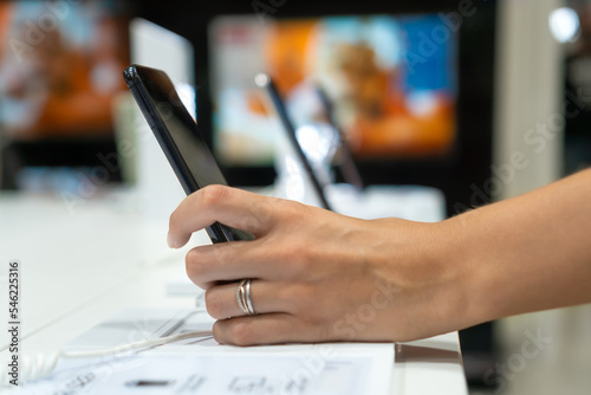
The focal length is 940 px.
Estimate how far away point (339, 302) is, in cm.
50.5
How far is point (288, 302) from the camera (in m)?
0.505
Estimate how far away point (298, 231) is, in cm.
50.8
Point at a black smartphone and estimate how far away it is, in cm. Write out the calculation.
Pixel: (177, 138)
Endpoints: (137, 65), (234, 238)
Span in pixels = sqrt((234 - 137)**2 + (238 - 65)**2) = 198 px
Actual span ~ 11.0 cm
Depth = focal length * actual span / span in pixels = 940 * 11.0 / 198 = 52.2 cm
